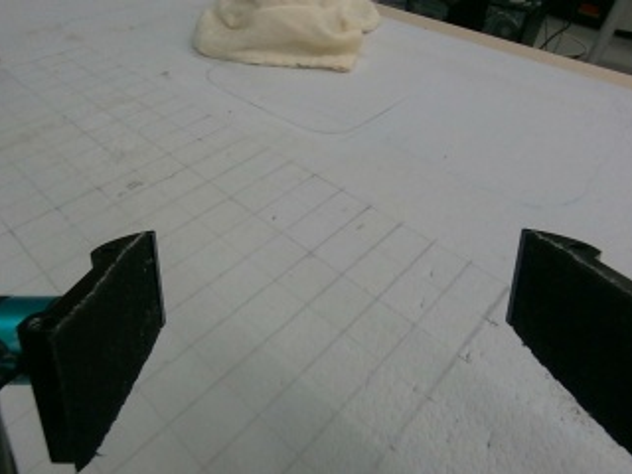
Length of the straight line joining the spot at (555, 421) and the spot at (151, 202)? Use cm. Roughly is fine. Answer: 20 centimetres
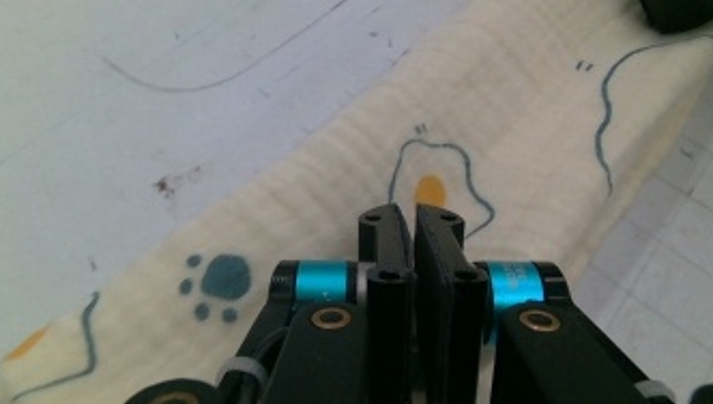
Length of the straight line joining the spot at (462, 295) and the spot at (458, 24)? Use cm. Roughly is fine. Answer: 10 centimetres
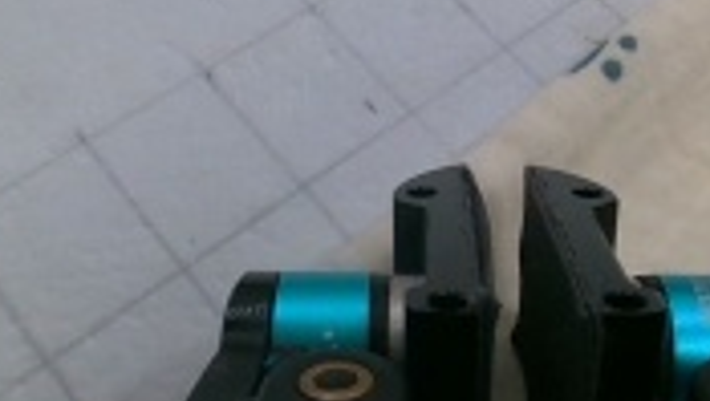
Length of the straight line joining the spot at (655, 293) and the spot at (707, 18)? Use cm. Roughly is fine. Answer: 6 centimetres
